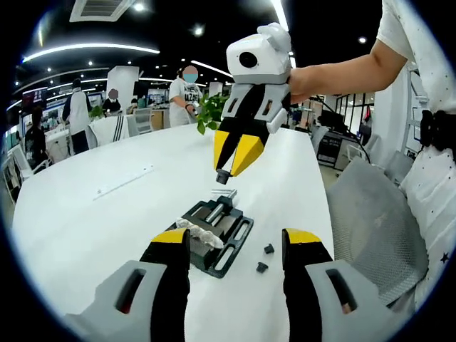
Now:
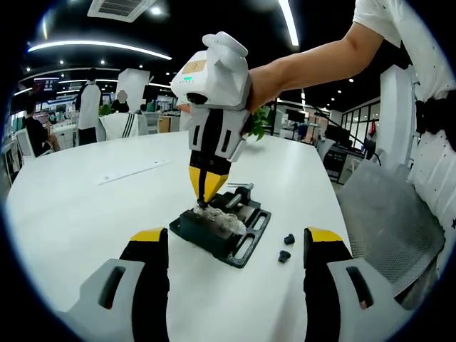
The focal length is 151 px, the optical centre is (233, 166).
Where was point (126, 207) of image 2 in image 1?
[119, 222]
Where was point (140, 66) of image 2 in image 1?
[129, 62]
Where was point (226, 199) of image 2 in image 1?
[209, 209]
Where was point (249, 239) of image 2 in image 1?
[230, 249]
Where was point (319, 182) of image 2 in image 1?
[310, 177]
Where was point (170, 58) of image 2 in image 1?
[158, 51]
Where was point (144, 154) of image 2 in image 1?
[135, 160]
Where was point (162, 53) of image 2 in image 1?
[150, 47]
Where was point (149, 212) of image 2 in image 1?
[139, 226]
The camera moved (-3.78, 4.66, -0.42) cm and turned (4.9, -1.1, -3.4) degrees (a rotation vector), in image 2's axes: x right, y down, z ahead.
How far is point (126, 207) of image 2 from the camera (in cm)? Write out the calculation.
In image 1: (119, 222)
Lens distortion: too large to triangulate
Depth ≈ 25.0 cm
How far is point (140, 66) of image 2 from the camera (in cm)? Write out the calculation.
In image 1: (129, 62)
Lens distortion: too large to triangulate
Depth ≈ 355.3 cm
